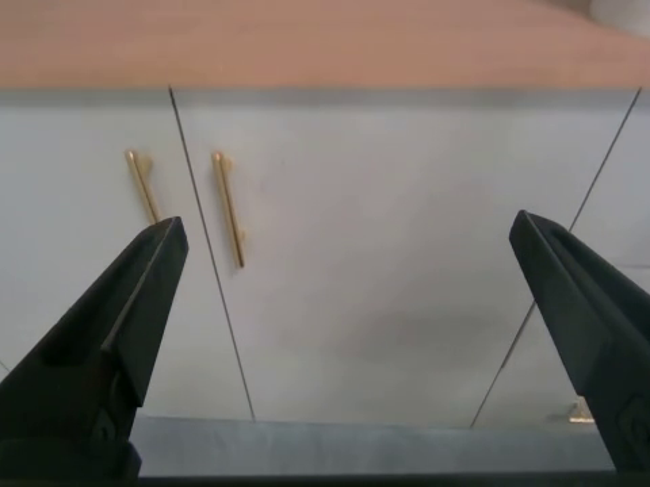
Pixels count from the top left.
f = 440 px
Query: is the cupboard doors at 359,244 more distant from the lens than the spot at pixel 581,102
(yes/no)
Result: yes
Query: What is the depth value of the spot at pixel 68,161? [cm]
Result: 41.8
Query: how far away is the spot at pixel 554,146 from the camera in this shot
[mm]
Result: 406
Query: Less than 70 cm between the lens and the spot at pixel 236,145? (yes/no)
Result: yes
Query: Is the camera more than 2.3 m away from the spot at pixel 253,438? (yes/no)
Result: no
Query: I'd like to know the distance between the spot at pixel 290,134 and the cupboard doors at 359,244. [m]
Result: 0.157
